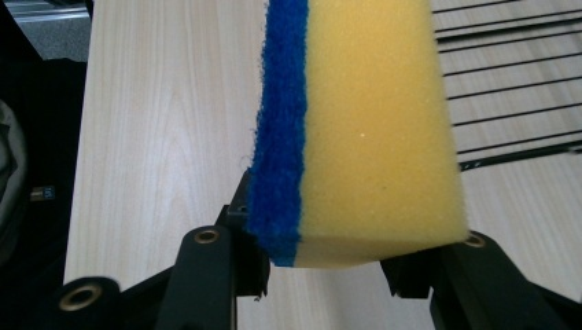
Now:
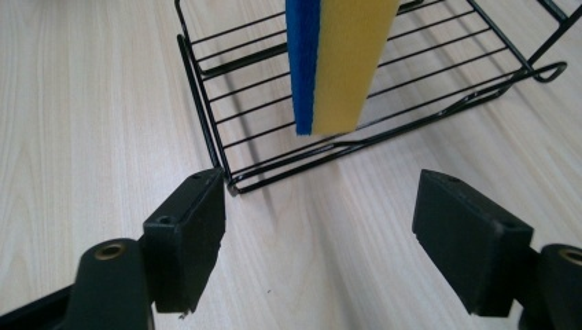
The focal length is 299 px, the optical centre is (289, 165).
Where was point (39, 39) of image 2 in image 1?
out of view
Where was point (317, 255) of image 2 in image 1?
hidden
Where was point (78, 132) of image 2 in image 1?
[232, 86]
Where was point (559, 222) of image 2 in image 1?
out of view
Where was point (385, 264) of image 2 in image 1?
[545, 270]
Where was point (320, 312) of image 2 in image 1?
hidden
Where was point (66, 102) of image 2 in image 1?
[217, 53]
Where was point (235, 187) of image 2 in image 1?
hidden
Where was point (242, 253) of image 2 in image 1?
hidden
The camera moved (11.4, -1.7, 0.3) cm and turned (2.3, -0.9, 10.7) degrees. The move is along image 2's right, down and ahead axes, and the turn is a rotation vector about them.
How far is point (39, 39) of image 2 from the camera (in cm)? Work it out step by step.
In image 1: out of view, so can't triangulate
Estimated depth ≈ 27.7 cm
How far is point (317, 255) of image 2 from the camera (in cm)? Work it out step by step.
In image 1: hidden, so can't triangulate
Estimated depth ≈ 18.0 cm
